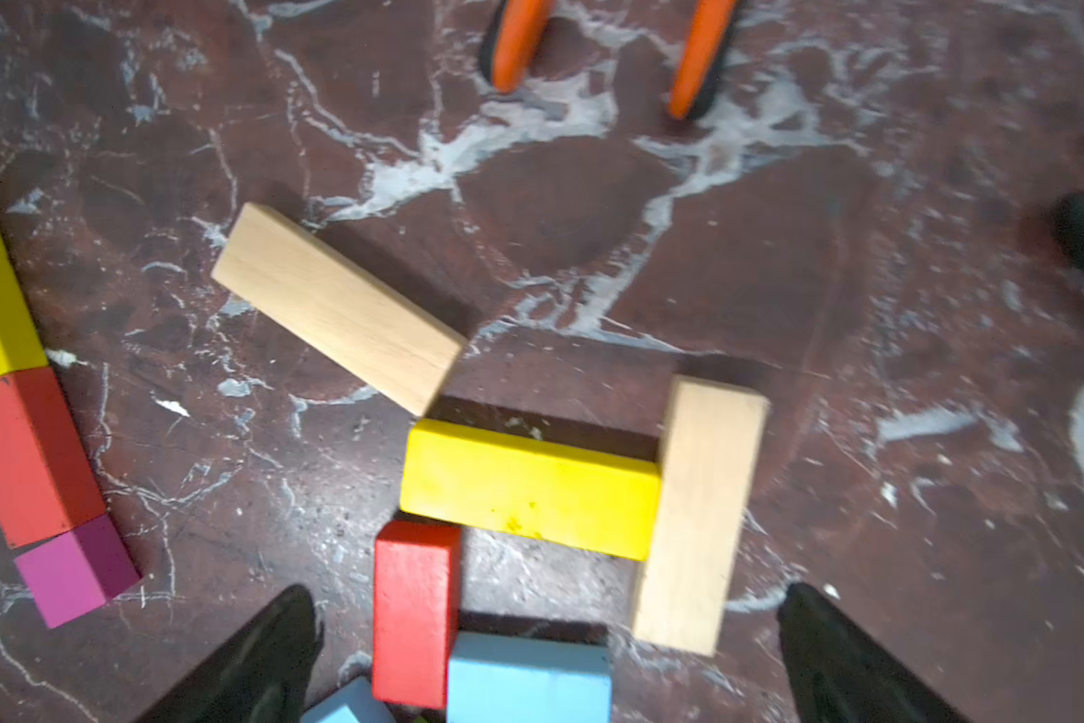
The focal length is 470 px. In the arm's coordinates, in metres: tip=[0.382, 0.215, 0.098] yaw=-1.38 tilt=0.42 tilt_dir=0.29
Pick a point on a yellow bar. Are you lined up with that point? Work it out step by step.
Yellow bar: pixel (479, 477)
Where the gripper would land: (558, 479)
Error right in the picture ≈ -0.028 m
Error up in the picture ≈ 0.000 m
Picture right, in the arm's axes = (cos(yaw), sin(yaw)) = (cos(-1.38), sin(-1.38)) = (0.190, -0.982)
Picture up, in the arm's axes = (-sin(yaw), cos(yaw)) = (0.982, 0.190)
Move = error right × picture right + error up × picture up = -0.028 × (0.190, -0.982) + 0.000 × (0.982, 0.190) = (-0.005, 0.027) m
Target = tip + move = (0.382, 0.215) + (-0.005, 0.027) = (0.377, 0.242) m
Distance to move = √((-0.005)² + 0.027²) = 0.027 m
Lined up (within 0.02 m)? 0.027 ≥ 0.02, so no
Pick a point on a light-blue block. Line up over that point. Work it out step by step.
Light-blue block: pixel (530, 691)
Where the gripper would land: (558, 479)
Error right in the picture ≈ -0.010 m
Error up in the picture ≈ -0.075 m
Picture right, in the arm's axes = (cos(yaw), sin(yaw)) = (cos(-1.38), sin(-1.38)) = (0.190, -0.982)
Picture up, in the arm's axes = (-sin(yaw), cos(yaw)) = (0.982, 0.190)
Move = error right × picture right + error up × picture up = -0.010 × (0.190, -0.982) + (-0.075) × (0.982, 0.190) = (-0.076, -0.004) m
Target = tip + move = (0.382, 0.215) + (-0.076, -0.004) = (0.306, 0.211) m
Distance to move = √((-0.076)² + (-0.004)²) = 0.076 m
Lined up to begin with (within 0.02 m)? 0.076 ≥ 0.02, so no
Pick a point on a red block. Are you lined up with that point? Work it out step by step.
Red block: pixel (418, 550)
Where the gripper would land: (558, 479)
Error right in the picture ≈ -0.051 m
Error up in the picture ≈ -0.026 m
Picture right, in the arm's axes = (cos(yaw), sin(yaw)) = (cos(-1.38), sin(-1.38)) = (0.190, -0.982)
Picture up, in the arm's axes = (-sin(yaw), cos(yaw)) = (0.982, 0.190)
Move = error right × picture right + error up × picture up = -0.051 × (0.190, -0.982) + (-0.026) × (0.982, 0.190) = (-0.035, 0.045) m
Target = tip + move = (0.382, 0.215) + (-0.035, 0.045) = (0.347, 0.260) m
Distance to move = √((-0.035)² + 0.045²) = 0.057 m
Lined up (within 0.02 m)? 0.057 ≥ 0.02, so no
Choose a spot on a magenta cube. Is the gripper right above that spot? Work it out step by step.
Magenta cube: pixel (77, 568)
Where the gripper would land: (558, 479)
Error right in the picture ≈ -0.188 m
Error up in the picture ≈ -0.038 m
Picture right, in the arm's axes = (cos(yaw), sin(yaw)) = (cos(-1.38), sin(-1.38)) = (0.190, -0.982)
Picture up, in the arm's axes = (-sin(yaw), cos(yaw)) = (0.982, 0.190)
Move = error right × picture right + error up × picture up = -0.188 × (0.190, -0.982) + (-0.038) × (0.982, 0.190) = (-0.073, 0.177) m
Target = tip + move = (0.382, 0.215) + (-0.073, 0.177) = (0.309, 0.392) m
Distance to move = √((-0.073)² + 0.177²) = 0.191 m
Lined up (within 0.02 m)? 0.191 ≥ 0.02, so no
